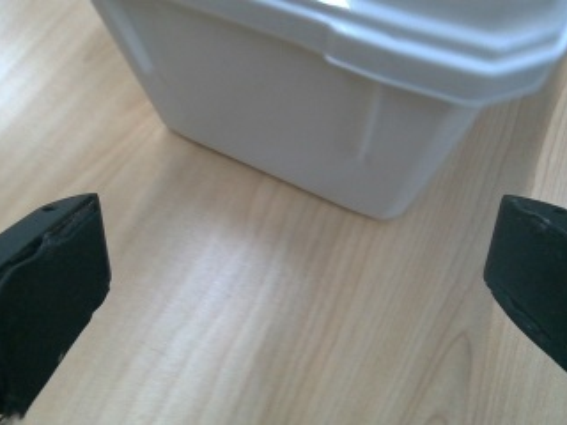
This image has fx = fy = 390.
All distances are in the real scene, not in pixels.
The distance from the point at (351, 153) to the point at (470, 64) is 7.1 cm.
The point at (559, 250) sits 6.6 cm from the camera.
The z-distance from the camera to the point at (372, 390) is 18.3 cm.
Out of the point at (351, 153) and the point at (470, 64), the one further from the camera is the point at (351, 153).
